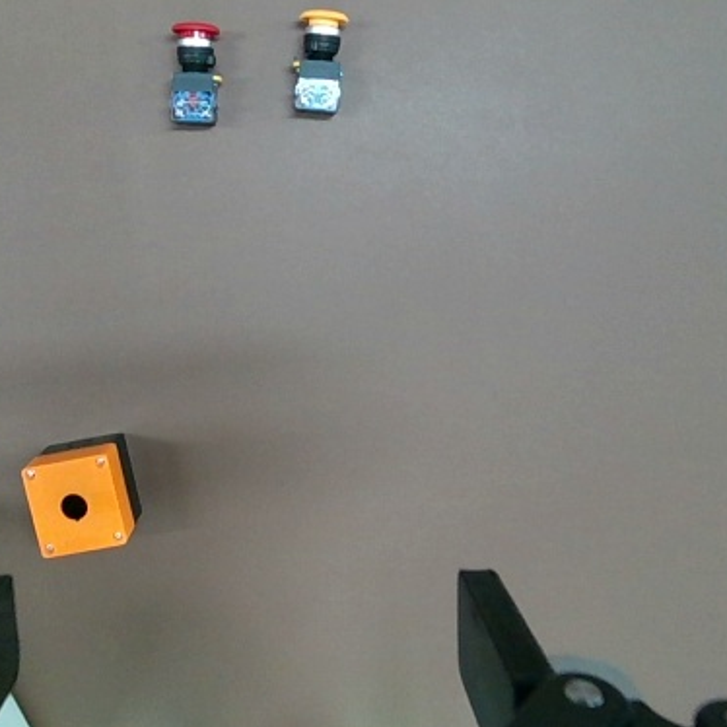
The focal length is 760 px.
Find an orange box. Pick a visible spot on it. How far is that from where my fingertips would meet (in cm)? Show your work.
Where the fingertips would meet: at (236, 586), depth ≈ 16.4 cm
Orange box: at (80, 483), depth ≈ 60.0 cm
Ahead = object depth − fingertip depth = 60.0 − 16.4 = 43.6 cm
Right of the fingertips ≈ -15.4 cm
Down from the fingertips ≈ 7.7 cm
Straight-line distance = √(ahead² + right² + down²) = √(43.6² + (-15.4)² + 7.7²) = 46.9 cm
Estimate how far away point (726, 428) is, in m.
0.66
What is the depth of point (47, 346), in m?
0.65
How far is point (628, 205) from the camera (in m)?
0.63
